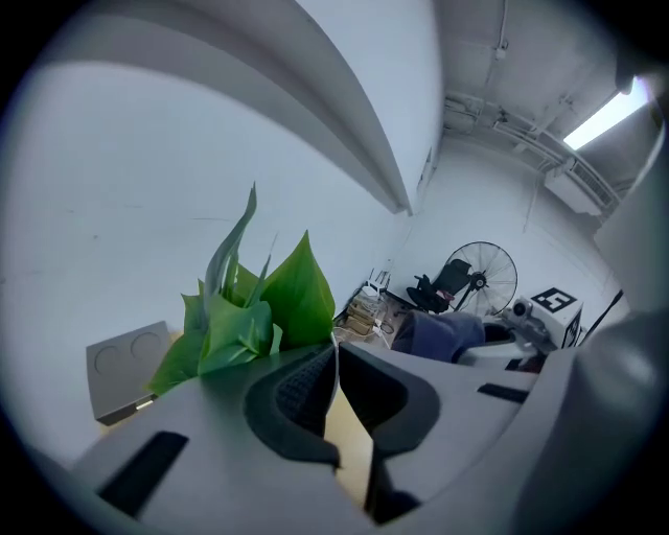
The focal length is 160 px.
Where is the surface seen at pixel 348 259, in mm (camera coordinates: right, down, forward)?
(109, -53, 1214)

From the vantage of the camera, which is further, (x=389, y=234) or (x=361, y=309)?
(x=389, y=234)

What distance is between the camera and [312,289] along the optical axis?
103 mm

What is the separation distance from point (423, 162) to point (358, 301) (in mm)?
1683

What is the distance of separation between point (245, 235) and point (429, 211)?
8.351 feet

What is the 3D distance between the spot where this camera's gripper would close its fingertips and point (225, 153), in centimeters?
42.4

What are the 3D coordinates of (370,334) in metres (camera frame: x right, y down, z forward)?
(0.399, 0.761, 1.645)

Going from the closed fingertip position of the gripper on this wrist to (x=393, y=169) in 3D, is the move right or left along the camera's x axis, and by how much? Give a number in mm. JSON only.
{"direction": "right", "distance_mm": 328}

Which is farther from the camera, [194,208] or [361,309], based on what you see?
[361,309]

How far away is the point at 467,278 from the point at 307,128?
2.426m

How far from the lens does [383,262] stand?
230.2 cm

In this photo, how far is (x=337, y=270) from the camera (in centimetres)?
111.6

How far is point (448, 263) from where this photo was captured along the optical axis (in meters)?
2.113

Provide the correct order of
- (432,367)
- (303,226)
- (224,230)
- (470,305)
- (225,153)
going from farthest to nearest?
(470,305)
(303,226)
(224,230)
(225,153)
(432,367)

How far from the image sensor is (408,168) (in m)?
0.896

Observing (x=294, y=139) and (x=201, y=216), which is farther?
(x=294, y=139)

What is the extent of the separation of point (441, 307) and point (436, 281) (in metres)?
0.437

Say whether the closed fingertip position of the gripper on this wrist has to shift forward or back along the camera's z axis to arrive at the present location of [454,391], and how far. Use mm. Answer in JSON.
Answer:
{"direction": "back", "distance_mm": 68}

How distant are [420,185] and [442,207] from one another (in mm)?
577

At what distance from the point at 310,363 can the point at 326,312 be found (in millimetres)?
33

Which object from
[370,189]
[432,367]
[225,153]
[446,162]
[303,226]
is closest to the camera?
[432,367]

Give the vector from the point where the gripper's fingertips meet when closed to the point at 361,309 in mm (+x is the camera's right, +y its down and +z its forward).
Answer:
(286, 427, 1584)

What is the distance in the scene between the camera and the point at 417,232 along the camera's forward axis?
225.4 cm

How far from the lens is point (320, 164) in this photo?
517mm

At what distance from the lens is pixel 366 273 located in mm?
1939

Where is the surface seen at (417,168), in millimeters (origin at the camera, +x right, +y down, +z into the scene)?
(735, -868, 1171)

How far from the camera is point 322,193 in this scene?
24.04 inches
